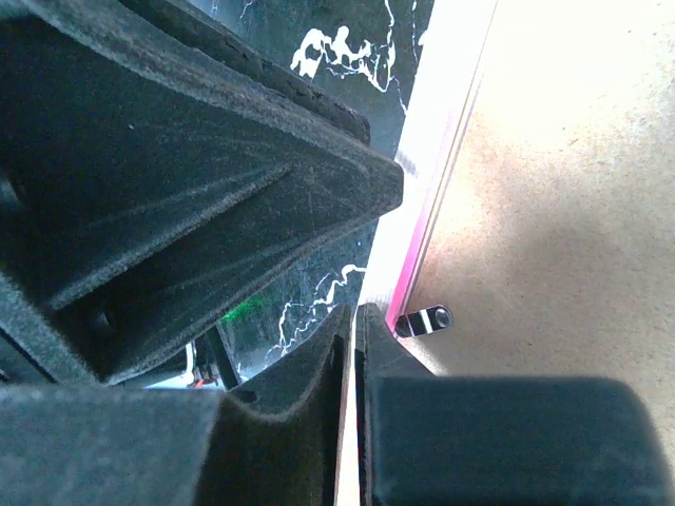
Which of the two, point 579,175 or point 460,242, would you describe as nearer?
point 579,175

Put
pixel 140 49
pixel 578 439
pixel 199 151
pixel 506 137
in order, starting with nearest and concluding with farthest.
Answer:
pixel 578 439, pixel 140 49, pixel 199 151, pixel 506 137

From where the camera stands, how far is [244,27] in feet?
0.752

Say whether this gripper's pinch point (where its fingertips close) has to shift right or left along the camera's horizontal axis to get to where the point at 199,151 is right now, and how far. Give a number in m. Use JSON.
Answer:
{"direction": "left", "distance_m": 0.029}

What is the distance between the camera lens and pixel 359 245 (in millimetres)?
186

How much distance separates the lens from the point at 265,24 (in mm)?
213

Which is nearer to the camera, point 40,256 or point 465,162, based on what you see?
point 40,256

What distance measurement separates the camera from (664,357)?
3.45 inches

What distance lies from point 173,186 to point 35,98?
24 millimetres

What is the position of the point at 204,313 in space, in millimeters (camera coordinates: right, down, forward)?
(-27, 12, 96)

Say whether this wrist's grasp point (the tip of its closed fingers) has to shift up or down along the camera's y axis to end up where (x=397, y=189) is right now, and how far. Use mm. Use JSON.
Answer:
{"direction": "up", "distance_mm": 35}

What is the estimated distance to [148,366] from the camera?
0.092 m

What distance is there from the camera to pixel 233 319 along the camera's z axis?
31.7 cm

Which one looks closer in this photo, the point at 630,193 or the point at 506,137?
the point at 630,193

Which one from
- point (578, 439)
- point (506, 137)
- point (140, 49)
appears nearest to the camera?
point (578, 439)

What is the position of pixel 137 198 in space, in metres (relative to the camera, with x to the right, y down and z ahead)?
(-0.035, -0.010, 0.083)

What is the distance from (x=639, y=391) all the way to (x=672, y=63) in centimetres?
6.7

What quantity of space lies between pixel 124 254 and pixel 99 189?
0.012 metres

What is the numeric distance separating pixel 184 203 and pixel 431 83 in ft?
0.249

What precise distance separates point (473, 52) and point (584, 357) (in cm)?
8.0

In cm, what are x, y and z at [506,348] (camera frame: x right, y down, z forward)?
(4.6, 2.6, 12.0)

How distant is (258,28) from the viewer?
0.716 feet

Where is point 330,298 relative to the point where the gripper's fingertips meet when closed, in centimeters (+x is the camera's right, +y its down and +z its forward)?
(-0.8, 0.2, 6.2)

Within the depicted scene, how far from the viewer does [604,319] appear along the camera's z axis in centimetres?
9.6

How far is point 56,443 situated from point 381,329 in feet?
0.283

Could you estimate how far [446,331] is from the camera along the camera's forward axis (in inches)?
5.39

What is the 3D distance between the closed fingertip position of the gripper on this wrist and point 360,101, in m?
0.077
